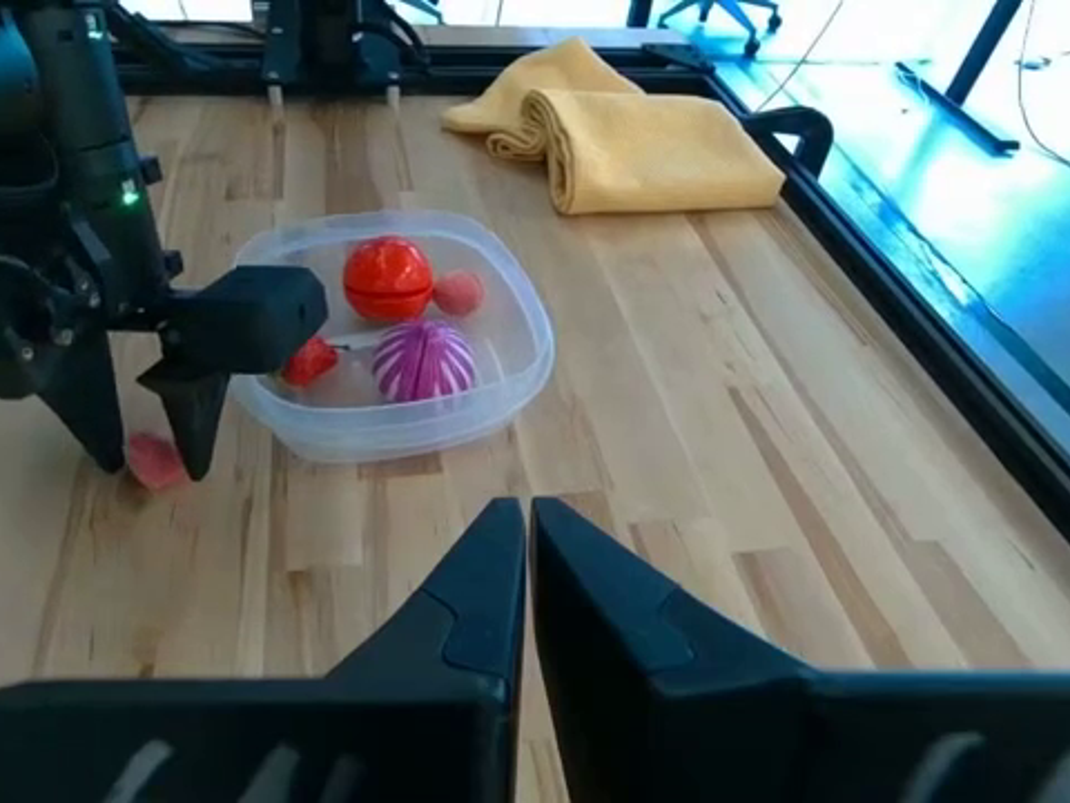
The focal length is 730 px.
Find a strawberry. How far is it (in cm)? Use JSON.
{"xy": [319, 364], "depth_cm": 39.3}
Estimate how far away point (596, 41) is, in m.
0.779
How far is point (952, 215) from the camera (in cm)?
245.7
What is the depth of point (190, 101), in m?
0.645
